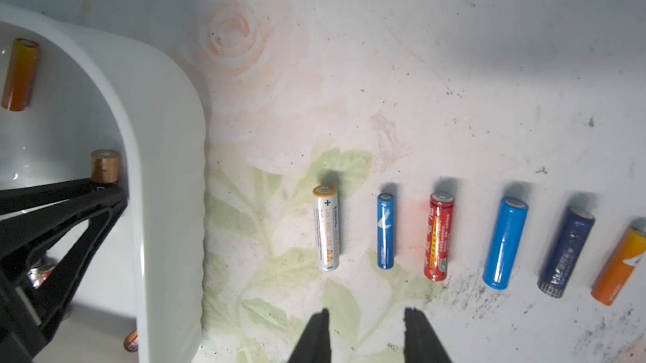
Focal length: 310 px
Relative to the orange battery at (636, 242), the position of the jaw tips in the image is lower.
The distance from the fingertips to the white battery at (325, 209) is 8.9cm.
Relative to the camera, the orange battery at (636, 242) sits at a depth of 16.3cm.
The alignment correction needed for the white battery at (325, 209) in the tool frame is 2.0cm to the left and 2.4cm down.
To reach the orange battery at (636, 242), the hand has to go right.
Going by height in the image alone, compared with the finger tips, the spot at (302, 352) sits lower.
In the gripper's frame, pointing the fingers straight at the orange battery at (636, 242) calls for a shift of 14.5cm to the right and 2.7cm down.
